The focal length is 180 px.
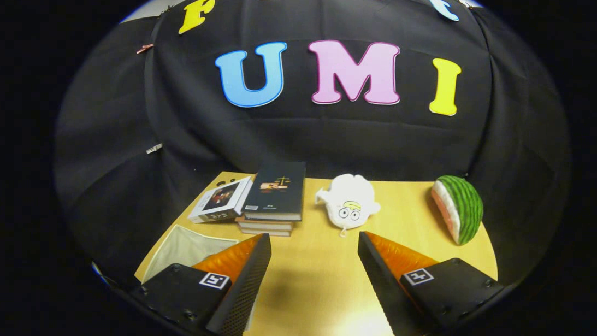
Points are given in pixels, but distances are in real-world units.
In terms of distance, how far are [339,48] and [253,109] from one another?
46.2 cm

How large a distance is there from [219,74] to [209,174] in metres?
0.66

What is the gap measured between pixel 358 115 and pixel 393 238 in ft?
1.77

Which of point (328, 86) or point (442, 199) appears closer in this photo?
point (442, 199)

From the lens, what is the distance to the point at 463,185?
37.2 centimetres

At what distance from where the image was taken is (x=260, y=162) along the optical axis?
34.83 inches

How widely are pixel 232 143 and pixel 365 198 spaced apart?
0.68 meters

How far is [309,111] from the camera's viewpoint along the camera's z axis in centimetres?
69.9

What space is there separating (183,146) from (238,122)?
0.44 m

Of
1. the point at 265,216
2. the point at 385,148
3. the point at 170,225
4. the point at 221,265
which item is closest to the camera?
the point at 221,265

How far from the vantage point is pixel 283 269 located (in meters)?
0.41

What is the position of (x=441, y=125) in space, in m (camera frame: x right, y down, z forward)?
(0.641, -0.222, 0.600)

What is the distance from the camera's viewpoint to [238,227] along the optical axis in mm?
560

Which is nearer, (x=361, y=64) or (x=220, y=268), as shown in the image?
(x=220, y=268)

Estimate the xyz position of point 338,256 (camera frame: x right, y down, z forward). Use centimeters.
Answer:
(10.0, 27.7, 42.4)

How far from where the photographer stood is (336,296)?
0.31 m

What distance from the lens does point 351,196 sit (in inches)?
19.56

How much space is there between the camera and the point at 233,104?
2.459ft

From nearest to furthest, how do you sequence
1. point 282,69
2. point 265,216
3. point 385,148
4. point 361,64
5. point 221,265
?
point 221,265 → point 265,216 → point 361,64 → point 282,69 → point 385,148

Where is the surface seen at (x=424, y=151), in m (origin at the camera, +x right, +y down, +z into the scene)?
(0.590, -0.084, 0.691)

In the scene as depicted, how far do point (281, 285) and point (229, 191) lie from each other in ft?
1.30

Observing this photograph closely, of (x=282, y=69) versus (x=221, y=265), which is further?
(x=282, y=69)

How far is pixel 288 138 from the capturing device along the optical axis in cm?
79.1
